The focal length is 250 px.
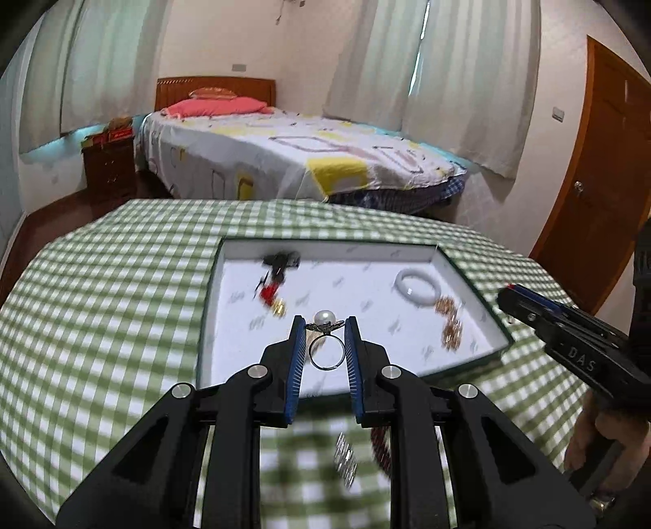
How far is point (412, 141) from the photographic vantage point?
1586mm

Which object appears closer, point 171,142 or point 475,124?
point 171,142

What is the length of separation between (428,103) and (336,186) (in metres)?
1.400

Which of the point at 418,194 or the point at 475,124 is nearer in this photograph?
the point at 418,194

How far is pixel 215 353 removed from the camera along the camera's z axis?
20.4 centimetres

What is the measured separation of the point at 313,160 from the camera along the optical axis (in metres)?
0.557

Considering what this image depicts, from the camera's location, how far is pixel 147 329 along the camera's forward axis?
203mm

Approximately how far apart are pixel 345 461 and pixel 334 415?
43 millimetres

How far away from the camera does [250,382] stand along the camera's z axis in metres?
0.072

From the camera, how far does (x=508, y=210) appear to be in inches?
53.71

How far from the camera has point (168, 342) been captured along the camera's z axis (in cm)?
20.0

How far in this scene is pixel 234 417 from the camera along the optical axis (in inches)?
2.23

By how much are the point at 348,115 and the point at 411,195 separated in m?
1.298

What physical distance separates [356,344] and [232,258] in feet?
0.855

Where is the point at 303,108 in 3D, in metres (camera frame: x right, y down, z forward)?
(-0.230, -1.578, 2.211)

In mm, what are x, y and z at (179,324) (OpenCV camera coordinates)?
(-150, 64, 220)

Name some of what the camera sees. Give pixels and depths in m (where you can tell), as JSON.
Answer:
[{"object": "green checked cloth", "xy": [101, 305]}, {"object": "silver pearl ring", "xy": [324, 344]}, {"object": "wooden door", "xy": [602, 162]}, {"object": "white-lined jewelry tray", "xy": [468, 280], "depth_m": 0.315}, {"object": "white bangle", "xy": [418, 285]}, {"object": "bed", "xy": [293, 158], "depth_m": 0.550}]
